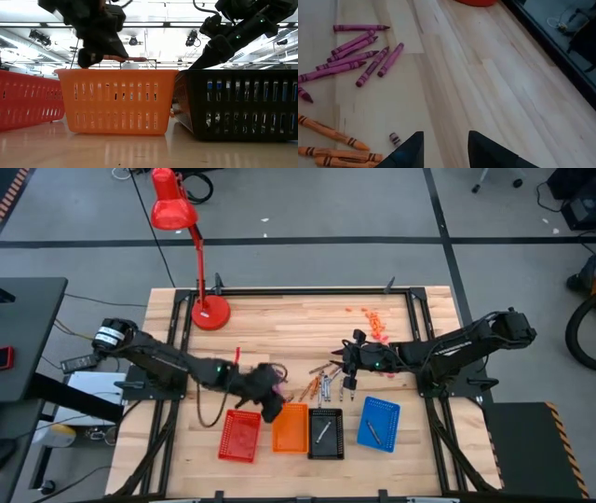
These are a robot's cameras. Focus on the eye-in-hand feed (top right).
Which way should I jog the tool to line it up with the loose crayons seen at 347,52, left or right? left
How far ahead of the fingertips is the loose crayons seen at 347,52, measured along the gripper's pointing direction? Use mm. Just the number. 205
